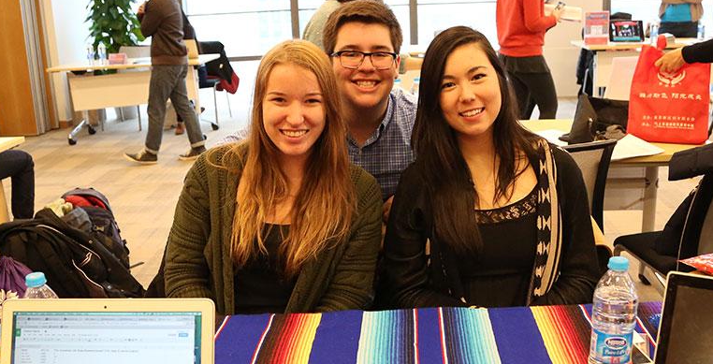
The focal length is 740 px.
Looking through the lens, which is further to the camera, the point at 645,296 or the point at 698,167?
the point at 645,296

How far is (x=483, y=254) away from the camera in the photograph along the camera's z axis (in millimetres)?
1723

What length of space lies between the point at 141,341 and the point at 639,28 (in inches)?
256

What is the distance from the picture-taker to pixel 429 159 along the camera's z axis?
5.76ft

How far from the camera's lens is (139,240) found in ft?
13.5

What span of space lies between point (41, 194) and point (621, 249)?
403cm

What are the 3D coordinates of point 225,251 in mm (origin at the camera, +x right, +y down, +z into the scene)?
(-298, 157, 1680)

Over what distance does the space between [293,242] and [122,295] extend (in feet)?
3.88

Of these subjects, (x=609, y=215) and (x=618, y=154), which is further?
(x=609, y=215)

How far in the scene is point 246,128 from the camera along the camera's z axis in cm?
190

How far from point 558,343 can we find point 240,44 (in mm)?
8637

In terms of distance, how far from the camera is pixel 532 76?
4721mm

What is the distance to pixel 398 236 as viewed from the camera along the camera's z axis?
5.69 feet

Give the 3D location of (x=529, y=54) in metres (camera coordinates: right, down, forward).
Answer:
(1.07, -0.79, 4.66)

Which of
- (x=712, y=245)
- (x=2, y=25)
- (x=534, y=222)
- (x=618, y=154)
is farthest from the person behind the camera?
(x=2, y=25)

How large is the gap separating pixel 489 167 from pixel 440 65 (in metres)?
0.28

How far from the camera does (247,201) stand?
168 centimetres

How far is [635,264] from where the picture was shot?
11.6 ft

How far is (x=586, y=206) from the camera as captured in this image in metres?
1.77

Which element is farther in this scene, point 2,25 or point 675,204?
point 2,25

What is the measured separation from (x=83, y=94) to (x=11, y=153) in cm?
294

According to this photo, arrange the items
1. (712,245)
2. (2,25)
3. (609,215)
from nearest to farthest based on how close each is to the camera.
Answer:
(712,245) → (609,215) → (2,25)

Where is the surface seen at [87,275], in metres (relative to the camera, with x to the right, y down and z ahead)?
(-0.93, 0.32, 2.57)
